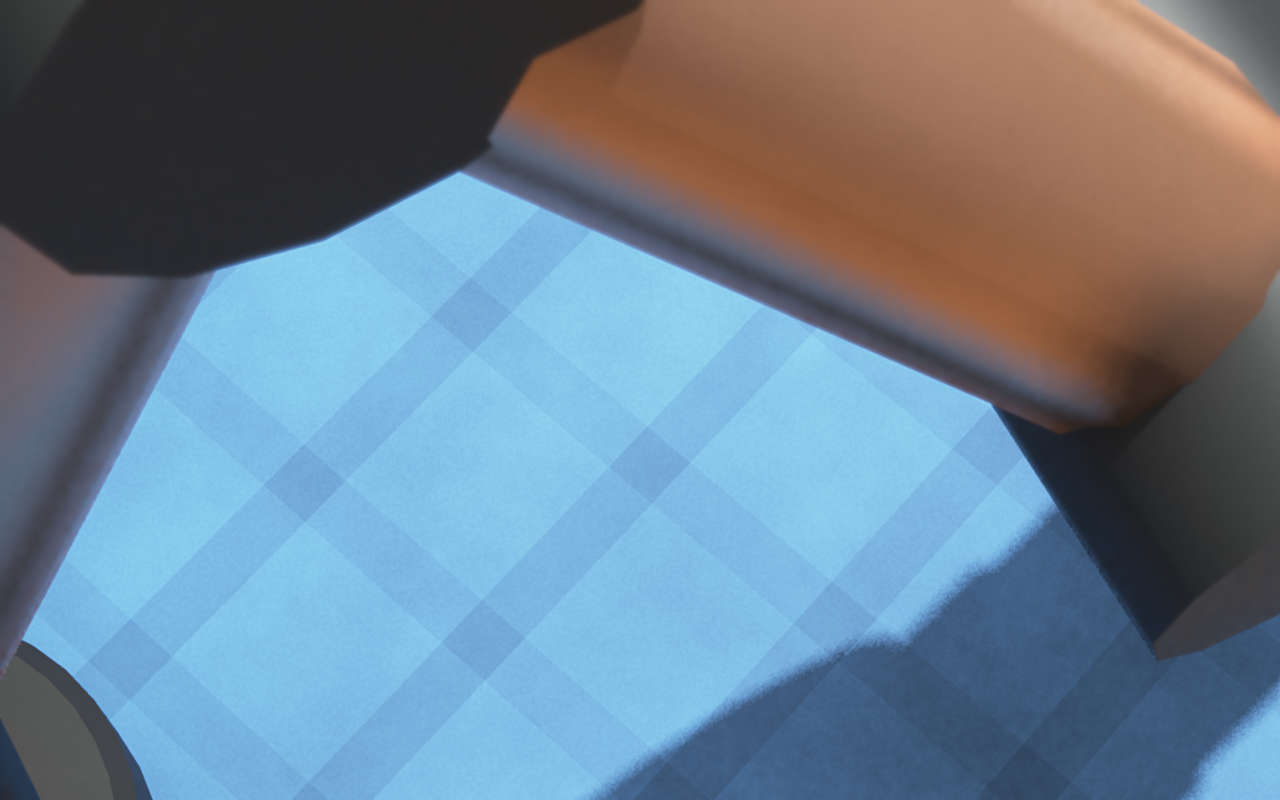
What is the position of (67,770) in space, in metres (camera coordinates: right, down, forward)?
(-0.112, 0.073, 0.551)

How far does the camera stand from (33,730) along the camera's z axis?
0.554m

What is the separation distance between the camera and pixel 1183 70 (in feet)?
1.215

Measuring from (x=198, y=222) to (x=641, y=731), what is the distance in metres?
0.315

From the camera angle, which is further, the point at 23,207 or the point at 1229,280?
the point at 1229,280

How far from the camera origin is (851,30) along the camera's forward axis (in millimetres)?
320

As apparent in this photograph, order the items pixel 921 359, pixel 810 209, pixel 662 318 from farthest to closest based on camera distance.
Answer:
pixel 662 318
pixel 921 359
pixel 810 209

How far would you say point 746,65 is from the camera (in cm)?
31.3

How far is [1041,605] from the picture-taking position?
0.599 metres

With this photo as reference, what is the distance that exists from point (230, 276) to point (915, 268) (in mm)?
306

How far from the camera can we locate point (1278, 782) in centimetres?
58.5

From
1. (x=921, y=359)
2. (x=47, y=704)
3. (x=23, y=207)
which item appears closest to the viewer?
(x=23, y=207)

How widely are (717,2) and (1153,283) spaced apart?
0.090m

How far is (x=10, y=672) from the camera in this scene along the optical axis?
1.830 feet

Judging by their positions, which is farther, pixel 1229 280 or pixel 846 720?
pixel 846 720

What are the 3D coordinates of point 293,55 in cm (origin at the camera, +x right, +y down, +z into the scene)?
(-3.3, -3.3, 27.1)

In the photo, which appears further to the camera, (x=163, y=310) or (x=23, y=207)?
(x=163, y=310)

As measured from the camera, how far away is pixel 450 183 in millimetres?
634

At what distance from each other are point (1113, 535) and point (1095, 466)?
1.1 centimetres

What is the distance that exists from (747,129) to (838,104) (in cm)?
1.2

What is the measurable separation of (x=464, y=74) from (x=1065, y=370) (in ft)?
0.381

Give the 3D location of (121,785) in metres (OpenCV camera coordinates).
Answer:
(-0.102, 0.076, 0.551)

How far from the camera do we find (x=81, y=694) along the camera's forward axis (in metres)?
0.559
